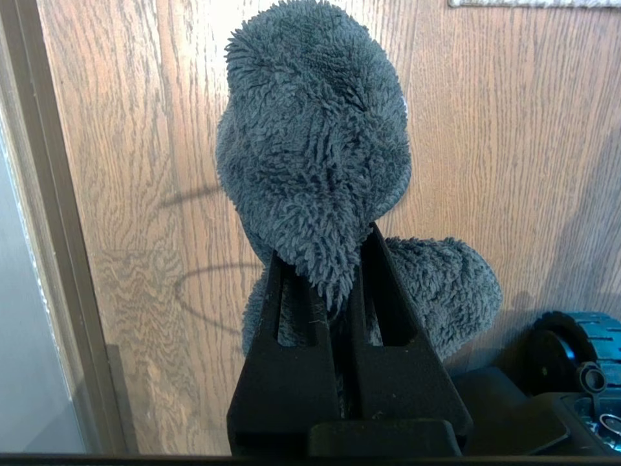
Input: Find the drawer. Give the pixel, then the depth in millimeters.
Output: No drawer in this image.
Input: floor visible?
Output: Yep.
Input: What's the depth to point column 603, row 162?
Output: ~488 millimetres.
